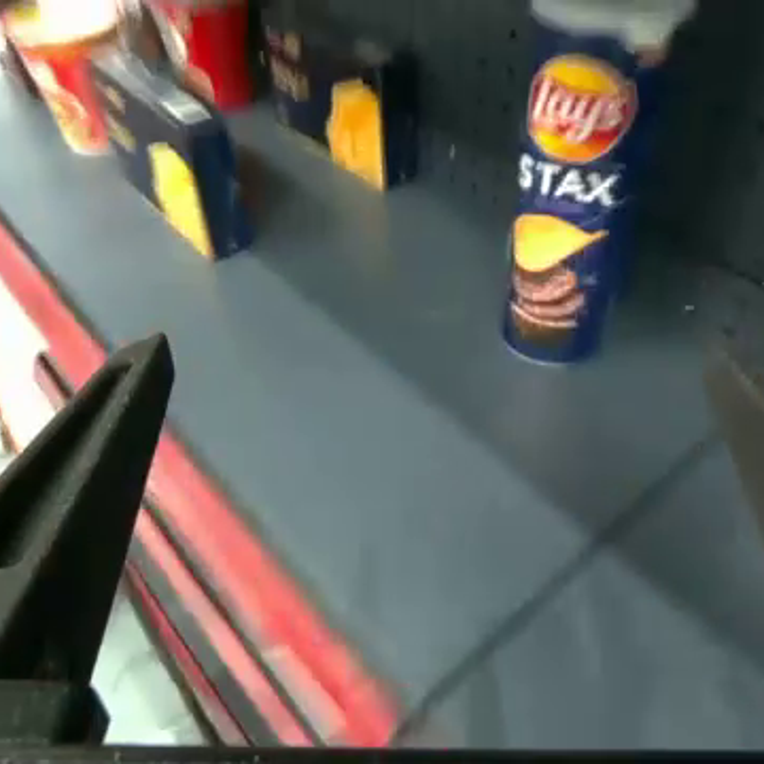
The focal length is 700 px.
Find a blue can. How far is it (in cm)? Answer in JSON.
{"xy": [593, 98], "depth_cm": 32.1}
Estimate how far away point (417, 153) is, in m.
0.585
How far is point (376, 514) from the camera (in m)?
0.372
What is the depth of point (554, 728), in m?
0.297
